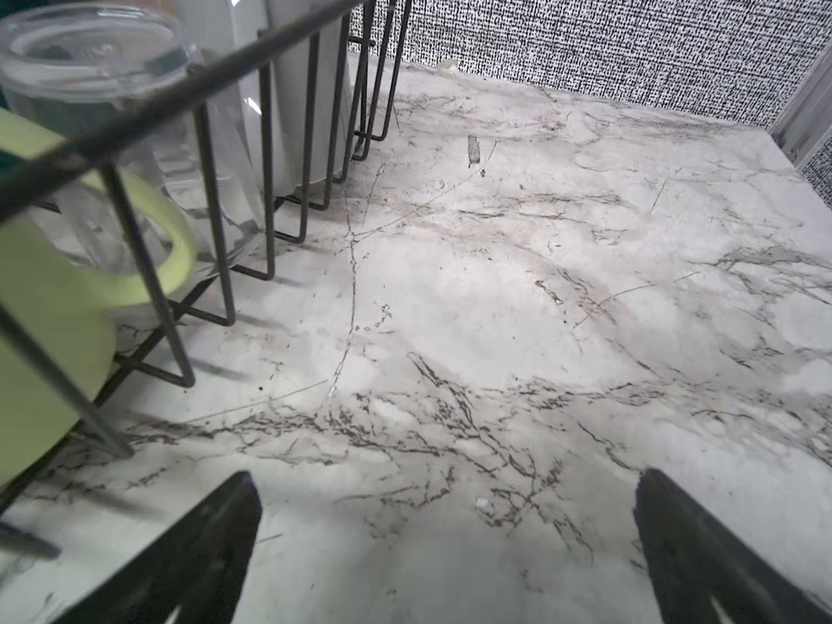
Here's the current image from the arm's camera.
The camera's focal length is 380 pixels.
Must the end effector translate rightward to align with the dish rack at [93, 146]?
No

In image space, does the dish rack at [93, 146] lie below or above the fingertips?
Above

